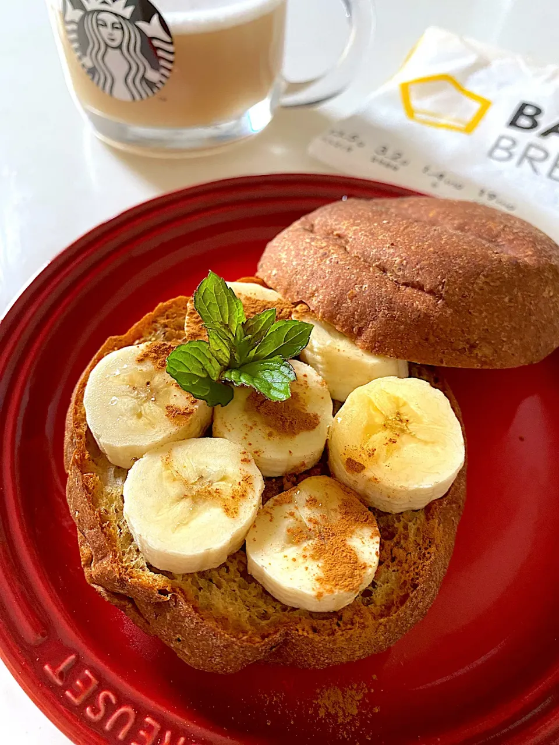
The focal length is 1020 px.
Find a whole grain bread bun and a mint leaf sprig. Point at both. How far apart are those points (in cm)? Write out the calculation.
Whole grain bread bun: at (229, 592), depth ~ 25.2 cm
Mint leaf sprig: at (237, 349), depth ~ 26.8 cm
Offset in the image plane ~ 6.0 cm
Depth offset = 26.8 - 25.2 = 1.6 cm
Straight-line distance = sqrt(offset in the image plane**2 + depth offset**2) = sqrt(6.0**2 + 1.6**2) = 6.2 cm
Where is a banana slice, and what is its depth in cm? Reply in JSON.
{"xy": [192, 503], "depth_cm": 24.6}
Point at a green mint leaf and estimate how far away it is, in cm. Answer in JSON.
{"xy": [265, 378], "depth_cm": 25.8}
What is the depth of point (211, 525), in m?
0.242
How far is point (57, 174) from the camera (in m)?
0.368
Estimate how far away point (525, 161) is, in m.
0.359
